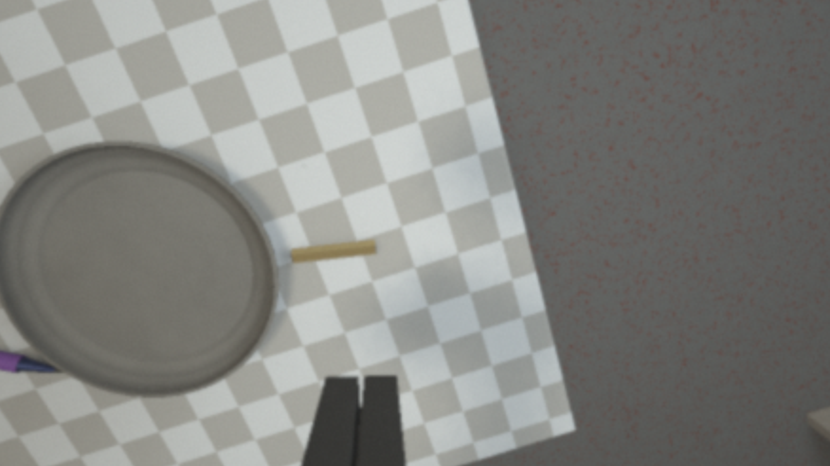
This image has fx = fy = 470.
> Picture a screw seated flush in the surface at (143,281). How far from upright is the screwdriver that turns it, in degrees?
About 0 deg
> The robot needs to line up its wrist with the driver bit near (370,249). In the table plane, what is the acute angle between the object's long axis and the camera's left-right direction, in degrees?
About 5 deg
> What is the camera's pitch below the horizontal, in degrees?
About 72 deg
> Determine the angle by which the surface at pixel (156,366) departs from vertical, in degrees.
About 63 deg
